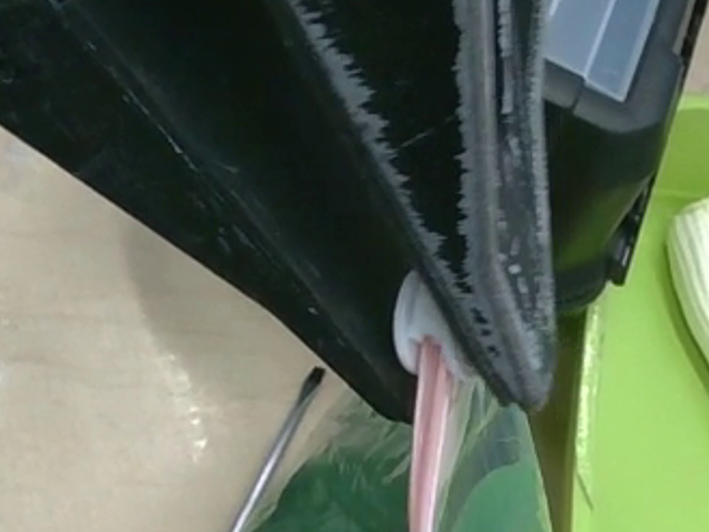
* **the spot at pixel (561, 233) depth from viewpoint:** 33.7 centimeters.
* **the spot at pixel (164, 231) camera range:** 12.1 centimeters.
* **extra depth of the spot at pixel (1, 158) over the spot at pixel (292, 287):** 36.8 centimeters.
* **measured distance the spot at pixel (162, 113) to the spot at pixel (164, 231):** 1.9 centimeters.
